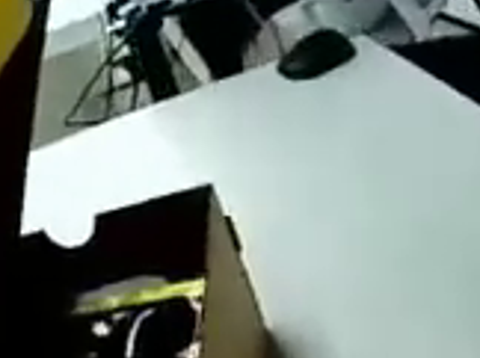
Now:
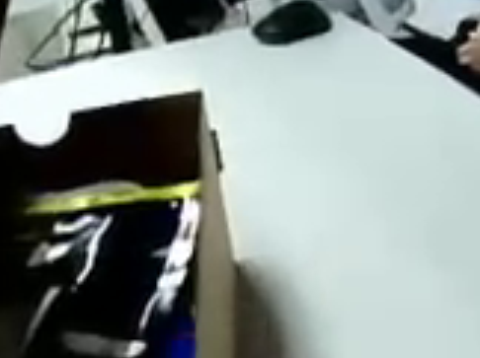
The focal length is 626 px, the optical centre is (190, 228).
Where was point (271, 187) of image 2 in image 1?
[293, 244]
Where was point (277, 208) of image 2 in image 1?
[301, 267]
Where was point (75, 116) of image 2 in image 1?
[99, 218]
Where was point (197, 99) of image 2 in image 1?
[206, 193]
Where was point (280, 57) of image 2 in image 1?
[303, 96]
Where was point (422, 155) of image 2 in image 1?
[439, 193]
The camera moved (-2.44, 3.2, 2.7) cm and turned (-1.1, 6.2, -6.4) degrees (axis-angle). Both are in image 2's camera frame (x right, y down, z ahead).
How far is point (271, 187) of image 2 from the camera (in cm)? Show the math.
Match in image 1: (293, 244)
Lens distortion: small
With the camera's turn undone = (293, 244) rotated by (1.1, -6.2, 6.4) degrees = (223, 239)
Parallax in y = 239 - 187 = 52 px
Pixels from centre = 239 - 228 = 11 px
Depth = (focal length * move down - pixels from centre * move ahead) / parallax = (626 * 3.2 - 11 * 2.7) / 52 = (2003.2 - 29.7) / 52 = 1973.5 / 52 = 38.0 cm
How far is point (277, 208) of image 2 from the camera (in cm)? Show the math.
Match in image 1: (301, 267)
Lens distortion: small
With the camera's turn undone = (301, 267) rotated by (1.1, -6.2, 6.4) degrees = (228, 263)
Parallax in y = 263 - 208 = 55 px
Pixels from centre = 263 - 228 = 35 px
Depth = (focal length * move down - pixels from centre * move ahead) / parallax = (626 * 3.2 - 35 * 2.7) / 55 = (2003.2 - 94.5) / 55 = 1908.7 / 55 = 34.7 cm
